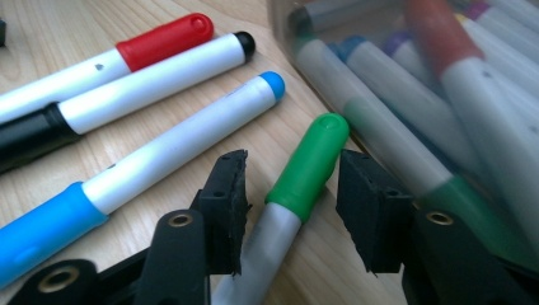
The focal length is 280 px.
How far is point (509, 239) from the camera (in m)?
0.083
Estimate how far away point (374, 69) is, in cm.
11.4
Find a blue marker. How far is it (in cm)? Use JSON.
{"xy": [159, 165], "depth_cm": 10.1}
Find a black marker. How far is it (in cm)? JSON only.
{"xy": [153, 73], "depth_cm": 11.9}
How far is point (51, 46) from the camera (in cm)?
14.5
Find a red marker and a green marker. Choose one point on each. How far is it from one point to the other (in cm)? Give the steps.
Red marker: pixel (127, 51), depth ≈ 12.3 cm
Green marker: pixel (299, 184), depth ≈ 10.1 cm
Difference in the image plane ≈ 9.4 cm
Depth difference = 12.3 − 10.1 = 2.2 cm
Straight-line distance = √(difference in the image plane² + depth difference²) = √(9.4² + 2.2²) = 9.7 cm
